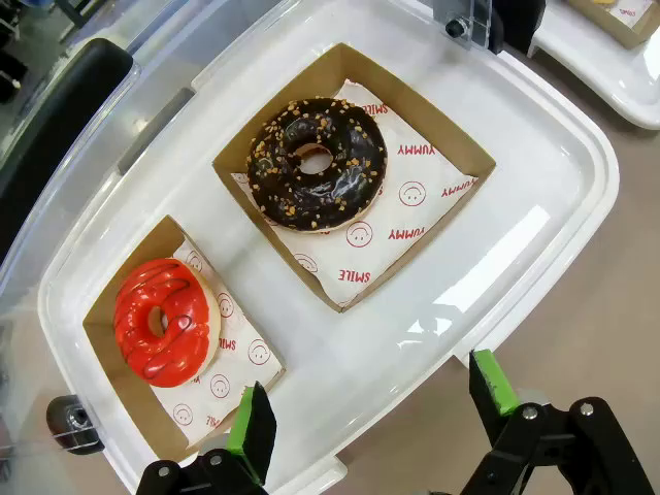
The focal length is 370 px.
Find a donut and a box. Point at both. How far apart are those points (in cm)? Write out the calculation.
Donut: pixel (163, 293), depth: about 24.4 cm
Box: pixel (342, 62), depth: about 25.0 cm
Offset in the image plane: about 21.0 cm
Depth offset = 25.0 - 24.4 = 0.6 cm
Total distance = sqrt(offset in the image plane^2 + depth offset^2) = sqrt(21.0^2 + 0.6^2) = 21.0 cm
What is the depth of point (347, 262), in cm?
24.7
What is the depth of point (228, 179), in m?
0.255
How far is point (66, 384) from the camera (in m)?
0.293
